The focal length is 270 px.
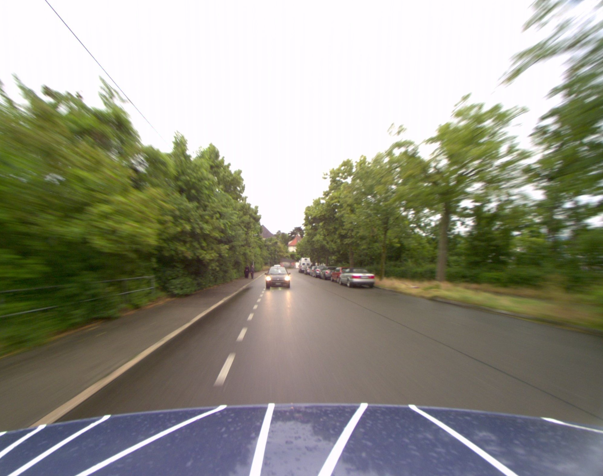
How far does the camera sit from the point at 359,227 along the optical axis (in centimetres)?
2375

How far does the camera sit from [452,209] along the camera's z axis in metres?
12.9

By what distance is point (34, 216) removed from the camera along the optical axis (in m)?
4.68

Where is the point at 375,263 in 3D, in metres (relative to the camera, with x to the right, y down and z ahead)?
(8.44, 3.09, 33.30)

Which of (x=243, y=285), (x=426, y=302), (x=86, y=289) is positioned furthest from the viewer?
(x=243, y=285)

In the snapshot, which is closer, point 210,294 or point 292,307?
point 292,307

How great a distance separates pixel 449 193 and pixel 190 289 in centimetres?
1211

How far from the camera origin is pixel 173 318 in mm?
7936

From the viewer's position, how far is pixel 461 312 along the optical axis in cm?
1027

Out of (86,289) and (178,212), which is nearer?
(86,289)

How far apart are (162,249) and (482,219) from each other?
1753 centimetres

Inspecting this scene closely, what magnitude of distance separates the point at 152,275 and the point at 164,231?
2057 millimetres

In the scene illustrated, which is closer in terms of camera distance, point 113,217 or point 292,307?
point 113,217

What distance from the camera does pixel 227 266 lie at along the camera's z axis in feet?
70.8

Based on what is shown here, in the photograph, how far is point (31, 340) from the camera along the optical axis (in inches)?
177

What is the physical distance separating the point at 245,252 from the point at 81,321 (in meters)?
25.2

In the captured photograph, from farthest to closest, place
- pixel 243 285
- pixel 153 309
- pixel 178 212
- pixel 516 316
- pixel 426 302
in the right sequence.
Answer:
pixel 243 285, pixel 426 302, pixel 178 212, pixel 153 309, pixel 516 316

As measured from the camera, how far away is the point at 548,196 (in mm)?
18405

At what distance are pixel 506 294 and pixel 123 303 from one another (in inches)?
657

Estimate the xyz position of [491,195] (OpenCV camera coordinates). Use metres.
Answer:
(6.15, -1.33, 9.97)

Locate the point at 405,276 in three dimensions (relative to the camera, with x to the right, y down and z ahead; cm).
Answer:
(907, 356, 2543)

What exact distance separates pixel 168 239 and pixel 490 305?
38.8 ft

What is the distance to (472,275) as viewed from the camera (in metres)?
17.5
